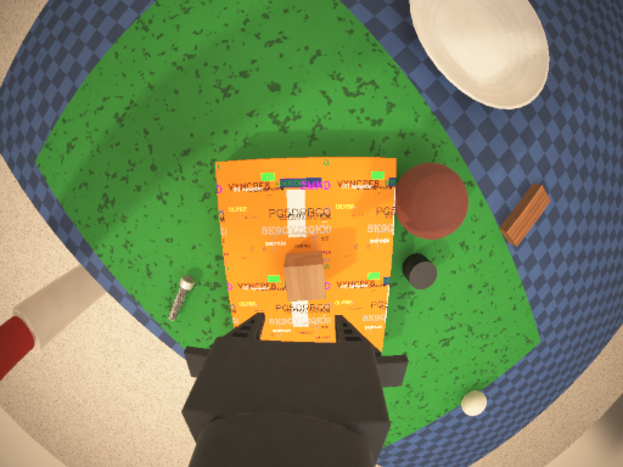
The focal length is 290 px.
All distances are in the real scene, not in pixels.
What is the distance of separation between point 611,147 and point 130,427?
2.50 m

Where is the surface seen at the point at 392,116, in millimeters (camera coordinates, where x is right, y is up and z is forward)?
(75, 109, 245)

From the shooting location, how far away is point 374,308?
261mm

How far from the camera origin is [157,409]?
1309 millimetres

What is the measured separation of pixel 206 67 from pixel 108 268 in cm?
24.9

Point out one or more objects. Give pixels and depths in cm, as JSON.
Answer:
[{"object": "ball", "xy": [431, 201], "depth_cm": 20.4}, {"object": "bolt", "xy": [181, 296], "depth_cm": 28.0}, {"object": "bowl", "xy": [486, 48], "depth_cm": 21.9}, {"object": "block", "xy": [525, 214], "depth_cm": 25.7}, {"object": "cube", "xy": [304, 276], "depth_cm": 21.7}, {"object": "cylinder", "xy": [419, 271], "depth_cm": 26.3}]

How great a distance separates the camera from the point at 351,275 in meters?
0.25

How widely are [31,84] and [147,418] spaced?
6.196ft

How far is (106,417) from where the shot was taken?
137.6cm

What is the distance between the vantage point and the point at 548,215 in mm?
275

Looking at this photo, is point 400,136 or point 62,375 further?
point 62,375

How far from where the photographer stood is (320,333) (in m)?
0.27

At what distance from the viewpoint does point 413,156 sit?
0.840ft

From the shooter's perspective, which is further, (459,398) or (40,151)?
(459,398)

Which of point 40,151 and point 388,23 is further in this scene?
point 40,151

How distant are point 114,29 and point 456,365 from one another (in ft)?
1.94

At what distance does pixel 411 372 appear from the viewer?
330mm

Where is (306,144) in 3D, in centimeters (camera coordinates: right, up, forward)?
(-0.5, 8.1, 25.2)
